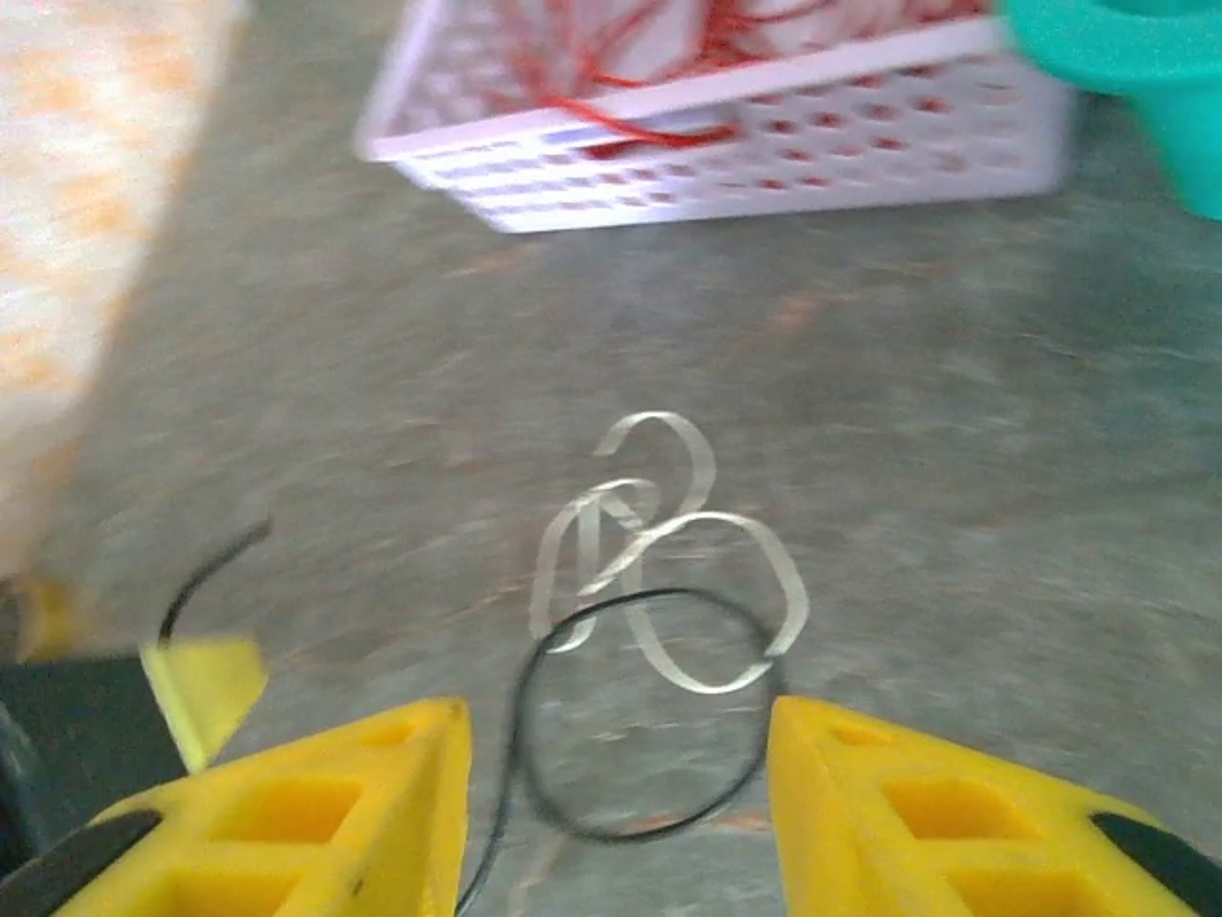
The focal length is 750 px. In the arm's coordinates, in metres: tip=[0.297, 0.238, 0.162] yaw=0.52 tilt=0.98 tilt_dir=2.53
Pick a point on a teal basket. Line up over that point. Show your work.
Teal basket: at (1152, 52)
Spot straight below the gripper: (899, 748)
Gap right in the image ≈ 0.081 m
Gap up in the image ≈ 0.107 m
Image right, in the arm's axes = (cos(yaw), sin(yaw)) = (cos(0.52), sin(0.52)) = (0.868, 0.497)
Image up, in the arm's axes = (-sin(yaw), cos(yaw)) = (-0.497, 0.868)
Move = gap right · image right + gap up · image up = 0.081 · (0.868, 0.497) + 0.107 · (-0.497, 0.868) = (0.017, 0.133) m
New position = tip + move = (0.297, 0.238) + (0.017, 0.133) = (0.314, 0.371) m
Distance to move = √(0.017² + 0.133²) = 0.134 m
Lined up to begin with (within 0.02 m)? 0.134 ≥ 0.02, so no
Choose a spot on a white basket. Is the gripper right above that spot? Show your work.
White basket: at (919, 115)
Spot straight below the gripper: (899, 748)
Gap right in the image ≈ 0.041 m
Gap up in the image ≈ 0.162 m
Image right, in the arm's axes = (cos(yaw), sin(yaw)) = (cos(0.52), sin(0.52)) = (0.868, 0.497)
Image up, in the arm's axes = (-sin(yaw), cos(yaw)) = (-0.497, 0.868)
Move = gap right · image right + gap up · image up = 0.041 · (0.868, 0.497) + 0.162 · (-0.497, 0.868) = (-0.045, 0.161) m
New position = tip + move = (0.297, 0.238) + (-0.045, 0.161) = (0.252, 0.399) m
Distance to move = √((-0.045)² + 0.161²) = 0.167 m
Lined up (within 0.02 m)? 0.167 ≥ 0.02, so no
